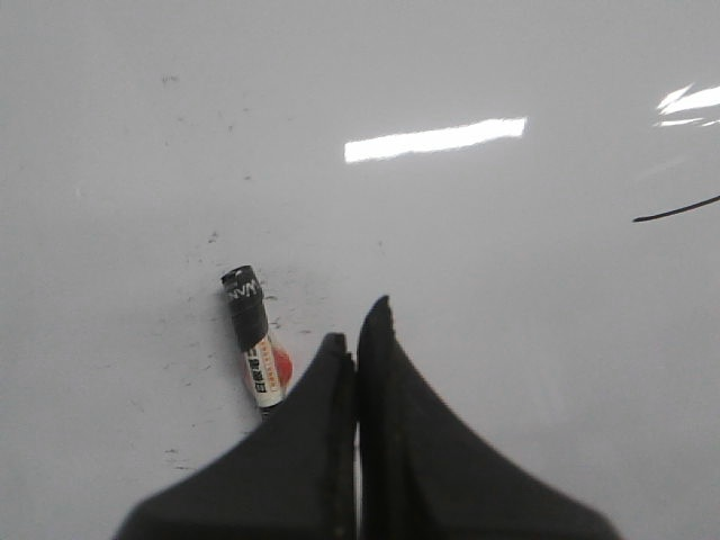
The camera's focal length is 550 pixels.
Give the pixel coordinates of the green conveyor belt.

No green conveyor belt in view.

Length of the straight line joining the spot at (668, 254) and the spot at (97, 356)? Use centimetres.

36.7 centimeters.

